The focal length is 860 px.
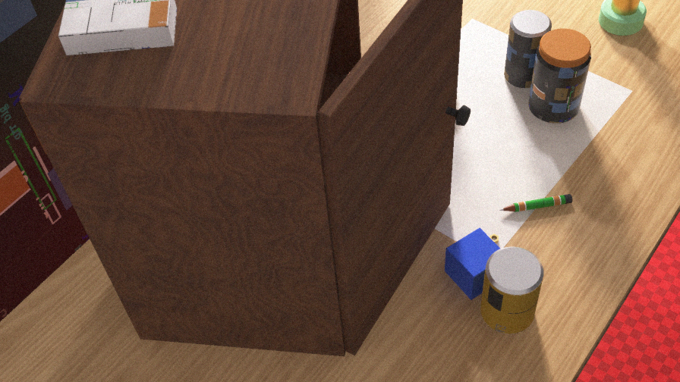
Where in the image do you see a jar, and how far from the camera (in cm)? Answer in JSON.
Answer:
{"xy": [559, 75], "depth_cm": 131.5}

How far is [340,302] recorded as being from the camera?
1065mm

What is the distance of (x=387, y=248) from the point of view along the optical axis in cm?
110.9

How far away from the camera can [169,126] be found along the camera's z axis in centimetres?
83.1

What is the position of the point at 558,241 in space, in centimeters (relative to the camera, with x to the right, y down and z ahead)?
(32.1, 7.4, 126.1)

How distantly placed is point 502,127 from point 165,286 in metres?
0.627

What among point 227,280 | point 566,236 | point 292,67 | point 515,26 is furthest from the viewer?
point 515,26

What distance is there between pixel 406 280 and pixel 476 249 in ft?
0.379

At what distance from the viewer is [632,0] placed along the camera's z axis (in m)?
1.478

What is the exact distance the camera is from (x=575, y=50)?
1309mm

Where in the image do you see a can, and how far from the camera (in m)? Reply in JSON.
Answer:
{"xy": [511, 289], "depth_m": 1.088}

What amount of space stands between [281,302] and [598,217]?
51.5 cm

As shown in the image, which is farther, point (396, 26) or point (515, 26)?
point (515, 26)

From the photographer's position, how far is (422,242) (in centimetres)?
125.2

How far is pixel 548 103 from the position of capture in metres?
1.368

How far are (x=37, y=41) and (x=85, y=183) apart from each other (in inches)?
16.56

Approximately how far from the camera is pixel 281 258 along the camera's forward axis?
99.2 centimetres

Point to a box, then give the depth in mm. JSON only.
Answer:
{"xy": [117, 25], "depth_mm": 851}

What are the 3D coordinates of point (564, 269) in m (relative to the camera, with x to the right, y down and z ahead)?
(0.322, 0.113, 1.231)

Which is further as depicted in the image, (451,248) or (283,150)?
(451,248)
